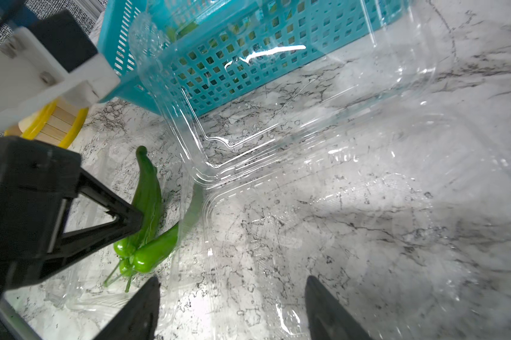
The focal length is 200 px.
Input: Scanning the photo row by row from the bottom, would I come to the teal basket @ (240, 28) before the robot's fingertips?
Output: no
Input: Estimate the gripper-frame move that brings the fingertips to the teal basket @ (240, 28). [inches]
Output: 0.2 in right, 4.6 in up and 5.9 in forward
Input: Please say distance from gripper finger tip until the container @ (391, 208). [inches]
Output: 5.5 in
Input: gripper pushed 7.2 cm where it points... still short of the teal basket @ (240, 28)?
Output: yes
